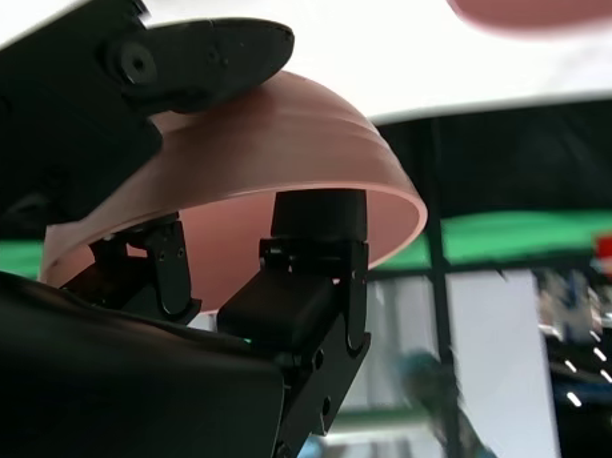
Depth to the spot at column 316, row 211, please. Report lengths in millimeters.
The spot at column 316, row 211 appears at a camera distance of 128 mm.

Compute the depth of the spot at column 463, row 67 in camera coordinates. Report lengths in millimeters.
From where the picture was taken, the spot at column 463, row 67 is about 380 mm away.

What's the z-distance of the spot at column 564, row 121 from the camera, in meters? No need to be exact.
The depth of the spot at column 564, row 121 is 0.69 m.

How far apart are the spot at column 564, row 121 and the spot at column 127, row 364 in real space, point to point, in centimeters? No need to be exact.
The 3D distance between the spot at column 564, row 121 and the spot at column 127, row 364 comes to 73 cm.

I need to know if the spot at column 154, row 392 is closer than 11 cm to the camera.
yes

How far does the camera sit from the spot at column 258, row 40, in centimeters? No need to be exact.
The depth of the spot at column 258, row 40 is 11 cm.

